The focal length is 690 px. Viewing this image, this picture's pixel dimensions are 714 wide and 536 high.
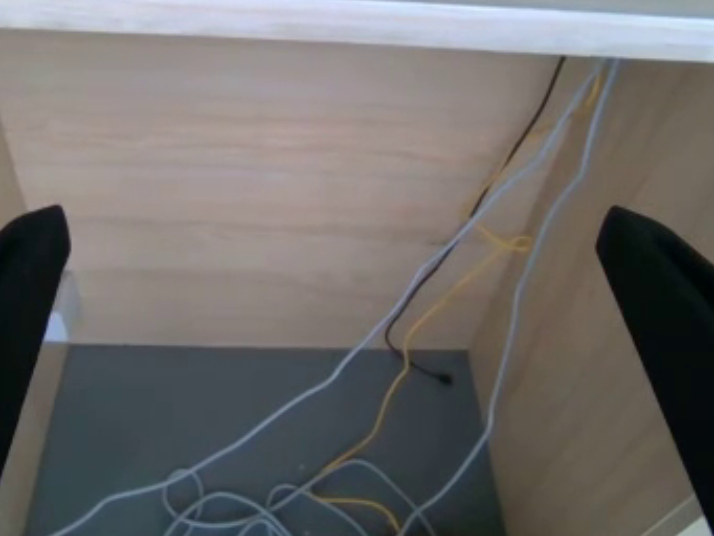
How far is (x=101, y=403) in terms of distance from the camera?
1133 mm

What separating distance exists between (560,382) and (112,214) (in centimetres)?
65.6

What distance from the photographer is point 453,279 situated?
3.696 feet

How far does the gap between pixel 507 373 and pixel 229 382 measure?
17.96 inches

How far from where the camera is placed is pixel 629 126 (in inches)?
31.69

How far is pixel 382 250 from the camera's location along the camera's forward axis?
107.6cm

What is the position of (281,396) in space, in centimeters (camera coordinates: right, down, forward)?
(-12.8, 21.8, 118.2)

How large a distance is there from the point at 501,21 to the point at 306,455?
977 millimetres

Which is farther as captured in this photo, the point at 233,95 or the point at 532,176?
the point at 532,176

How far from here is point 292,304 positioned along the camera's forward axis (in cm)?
115.7

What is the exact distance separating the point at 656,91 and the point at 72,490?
0.96m

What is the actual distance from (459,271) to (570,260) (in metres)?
0.22

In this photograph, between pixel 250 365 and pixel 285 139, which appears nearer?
pixel 285 139

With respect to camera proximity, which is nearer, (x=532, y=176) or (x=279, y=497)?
(x=532, y=176)

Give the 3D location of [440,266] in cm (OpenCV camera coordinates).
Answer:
(12.9, -0.1, 110.4)

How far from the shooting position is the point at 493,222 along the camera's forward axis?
1.03 m

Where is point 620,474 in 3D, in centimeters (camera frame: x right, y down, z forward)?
(29.3, 23.0, 81.7)

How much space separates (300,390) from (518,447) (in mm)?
360

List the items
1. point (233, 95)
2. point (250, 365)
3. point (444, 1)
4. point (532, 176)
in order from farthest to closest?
1. point (250, 365)
2. point (532, 176)
3. point (233, 95)
4. point (444, 1)

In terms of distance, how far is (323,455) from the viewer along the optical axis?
113.2 centimetres

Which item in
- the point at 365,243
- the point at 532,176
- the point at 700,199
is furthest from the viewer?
the point at 365,243

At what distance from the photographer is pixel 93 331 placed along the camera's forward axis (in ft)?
3.84

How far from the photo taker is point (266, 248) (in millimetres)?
1053
